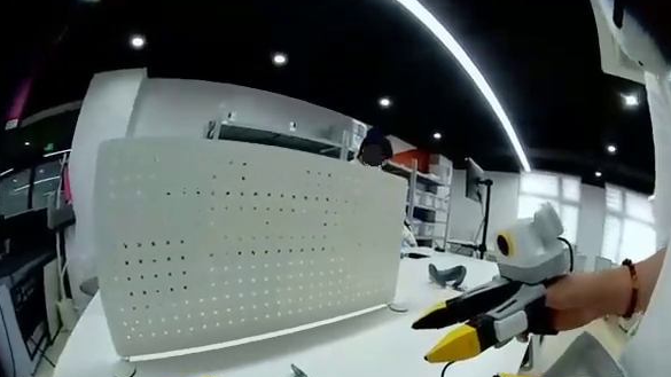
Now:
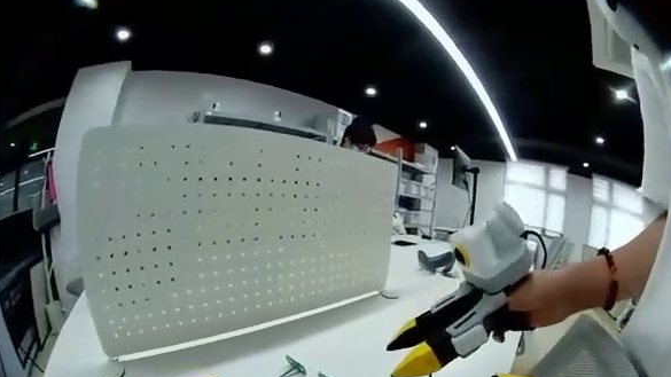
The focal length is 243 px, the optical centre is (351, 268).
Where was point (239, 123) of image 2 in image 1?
[254, 132]
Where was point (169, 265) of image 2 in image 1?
[182, 273]
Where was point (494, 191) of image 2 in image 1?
[508, 203]
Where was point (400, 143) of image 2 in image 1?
[415, 154]
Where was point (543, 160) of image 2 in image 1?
[556, 171]
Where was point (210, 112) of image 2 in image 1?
[225, 122]
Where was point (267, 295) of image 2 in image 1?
[276, 305]
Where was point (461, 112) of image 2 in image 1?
[474, 123]
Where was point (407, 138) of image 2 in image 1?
[422, 149]
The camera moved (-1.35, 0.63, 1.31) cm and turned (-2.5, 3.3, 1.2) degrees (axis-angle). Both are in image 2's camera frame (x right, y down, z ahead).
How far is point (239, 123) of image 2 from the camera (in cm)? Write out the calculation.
In image 1: (254, 132)
Lens distortion: too large to triangulate
Depth ≈ 189.7 cm
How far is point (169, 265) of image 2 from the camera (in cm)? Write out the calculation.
In image 1: (182, 273)
Lens distortion: too large to triangulate
Depth ≈ 29.6 cm
